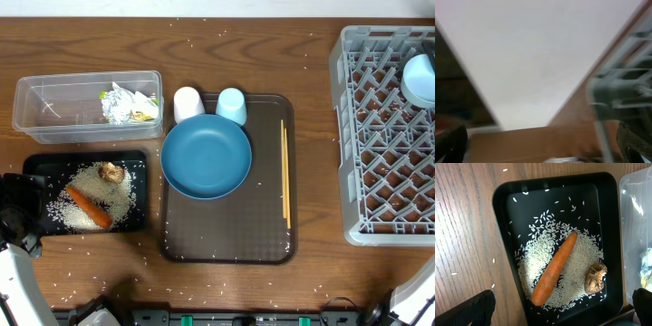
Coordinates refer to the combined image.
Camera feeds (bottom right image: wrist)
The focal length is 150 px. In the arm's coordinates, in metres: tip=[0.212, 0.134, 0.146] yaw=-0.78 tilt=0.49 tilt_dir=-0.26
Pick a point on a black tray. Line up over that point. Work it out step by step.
Black tray: pixel (509, 221)
Spot straight below the gripper: (522, 247)
Error right in the image: about -0.016 m
Error up in the image: about 0.039 m
Image right, in the arm's axes = (cos(yaw), sin(yaw)) = (cos(-0.78), sin(-0.78)) = (0.711, -0.703)
Image up, in the arm's axes = (-sin(yaw), cos(yaw)) = (0.703, 0.711)
Move = error right * image right + error up * image up = -0.016 * (0.711, -0.703) + 0.039 * (0.703, 0.711) = (0.016, 0.039) m
New position = tip + move = (0.212, 0.134) + (0.016, 0.039) = (0.228, 0.173) m
Distance to move = sqrt(0.016^2 + 0.039^2) = 0.042 m
Lined up before moving (within 0.02 m)? 0.042 >= 0.02, so no
